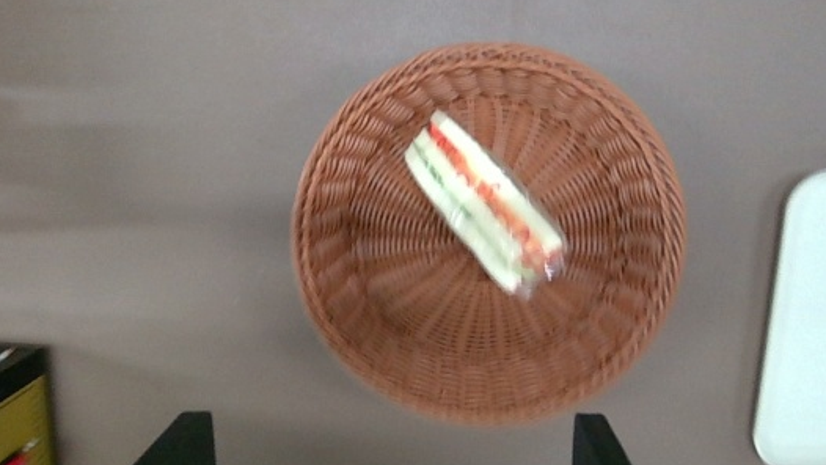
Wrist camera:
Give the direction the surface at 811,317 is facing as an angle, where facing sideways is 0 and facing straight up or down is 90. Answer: About 89°.
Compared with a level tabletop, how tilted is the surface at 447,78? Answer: About 64°.
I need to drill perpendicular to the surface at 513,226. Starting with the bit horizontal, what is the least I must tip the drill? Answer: About 49°.
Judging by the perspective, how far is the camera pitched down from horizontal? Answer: About 77°.
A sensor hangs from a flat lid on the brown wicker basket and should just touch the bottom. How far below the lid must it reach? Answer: About 4cm.
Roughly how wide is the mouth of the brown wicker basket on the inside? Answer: About 27cm.
